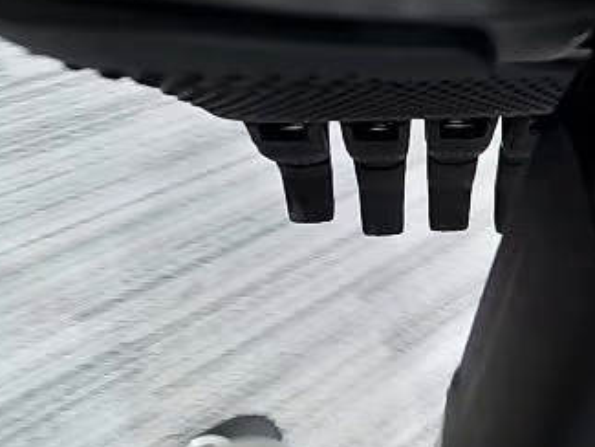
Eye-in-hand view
Which is nearer in depth, point (539, 19) or point (460, 257)? point (539, 19)
Along the viewing direction, how far away is point (97, 127)? Round it. roughly 64 centimeters
Need the farther of point (57, 143) and point (211, 85) from the camera. point (57, 143)
For this image, determine the depth of point (357, 257). Round it. roughly 61 centimeters
